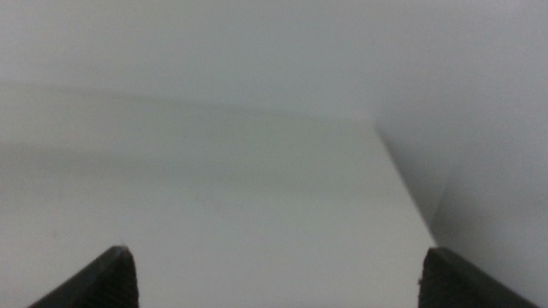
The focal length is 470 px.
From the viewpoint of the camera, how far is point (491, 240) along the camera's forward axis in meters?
0.634

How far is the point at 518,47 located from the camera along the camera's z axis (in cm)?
60.8

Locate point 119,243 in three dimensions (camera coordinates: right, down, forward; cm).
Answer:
(-12.8, 7.4, 38.5)

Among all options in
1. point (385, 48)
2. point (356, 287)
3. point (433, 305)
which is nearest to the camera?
point (433, 305)

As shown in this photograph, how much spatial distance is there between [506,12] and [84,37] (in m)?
0.548

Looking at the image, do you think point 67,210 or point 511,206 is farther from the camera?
point 511,206

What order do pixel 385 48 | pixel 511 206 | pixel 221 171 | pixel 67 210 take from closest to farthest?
pixel 67 210, pixel 221 171, pixel 511 206, pixel 385 48

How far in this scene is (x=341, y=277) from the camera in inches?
15.37

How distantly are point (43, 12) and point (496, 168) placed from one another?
2.031ft

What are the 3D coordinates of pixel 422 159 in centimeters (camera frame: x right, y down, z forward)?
(22.3, 0.8, 72.6)

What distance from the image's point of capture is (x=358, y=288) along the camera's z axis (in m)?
0.382

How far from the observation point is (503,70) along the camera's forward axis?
63.3 centimetres

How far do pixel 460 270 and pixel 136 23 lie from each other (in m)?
0.577

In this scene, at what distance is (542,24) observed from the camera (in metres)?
0.570

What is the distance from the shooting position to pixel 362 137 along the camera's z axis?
25.03 inches

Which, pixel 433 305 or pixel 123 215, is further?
pixel 123 215

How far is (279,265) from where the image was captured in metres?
0.391

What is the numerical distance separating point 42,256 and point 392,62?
491 mm

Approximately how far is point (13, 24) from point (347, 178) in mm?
467

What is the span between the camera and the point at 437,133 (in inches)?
27.79

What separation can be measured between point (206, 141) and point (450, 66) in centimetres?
34.9

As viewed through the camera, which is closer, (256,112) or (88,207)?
(88,207)

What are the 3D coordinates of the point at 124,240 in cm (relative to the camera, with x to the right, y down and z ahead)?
(-12.5, 7.3, 39.0)
